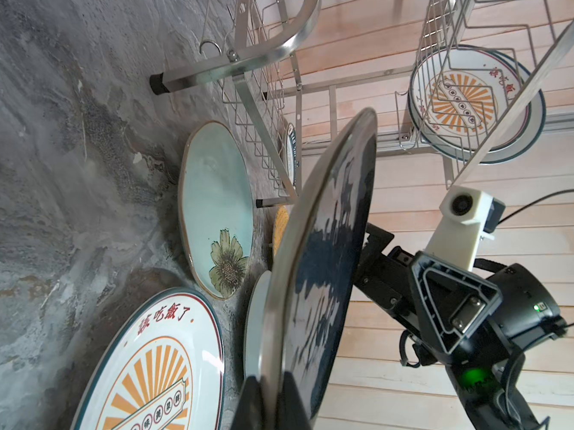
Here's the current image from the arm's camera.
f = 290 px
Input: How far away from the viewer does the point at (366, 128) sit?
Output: ~0.139 m
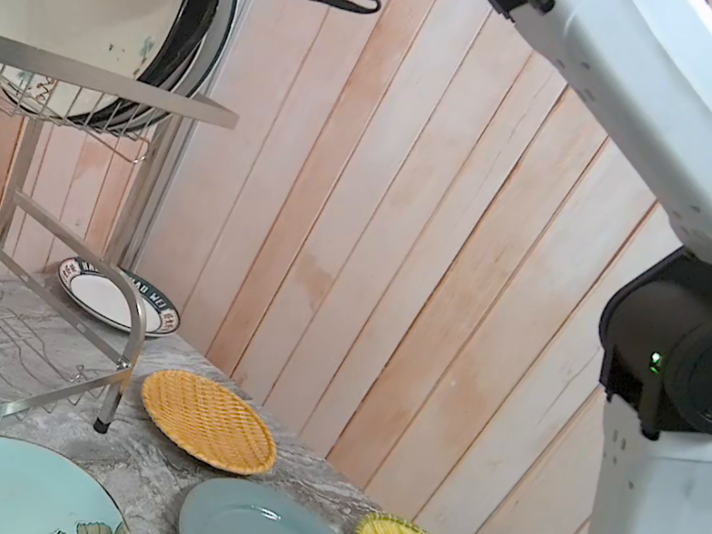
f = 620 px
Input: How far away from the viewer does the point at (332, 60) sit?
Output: ~0.912 m
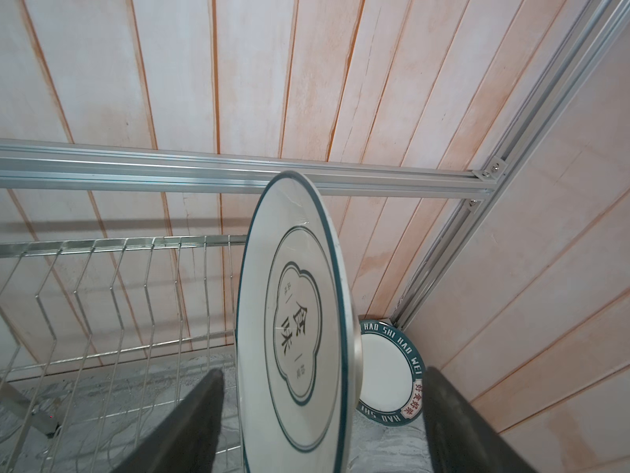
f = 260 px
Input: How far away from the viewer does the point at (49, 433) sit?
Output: ~0.410 m
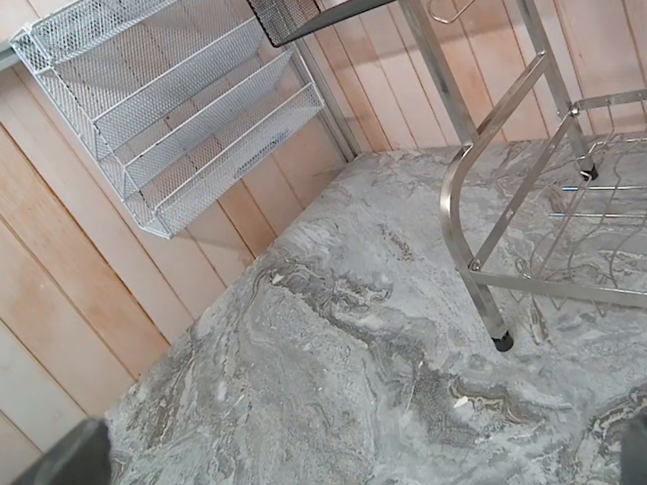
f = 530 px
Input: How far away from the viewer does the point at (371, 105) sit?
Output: ~0.946 m
